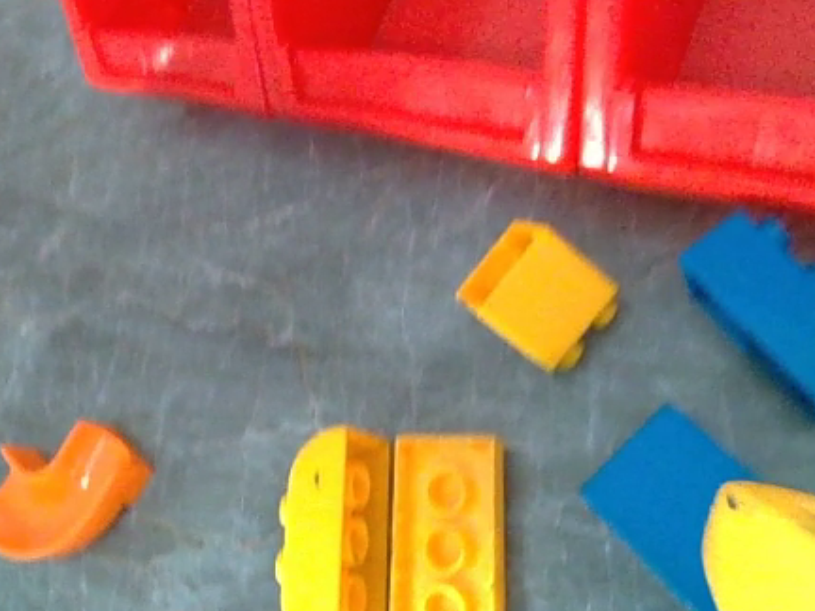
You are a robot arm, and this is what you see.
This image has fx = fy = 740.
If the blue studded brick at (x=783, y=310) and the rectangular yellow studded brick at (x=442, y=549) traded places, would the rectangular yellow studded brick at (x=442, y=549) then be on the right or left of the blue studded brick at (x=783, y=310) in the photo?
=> Right.
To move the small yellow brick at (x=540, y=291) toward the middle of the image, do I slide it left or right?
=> Left.
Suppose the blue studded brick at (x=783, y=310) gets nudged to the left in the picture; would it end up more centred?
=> Yes.
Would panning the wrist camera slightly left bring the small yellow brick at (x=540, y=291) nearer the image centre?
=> No.
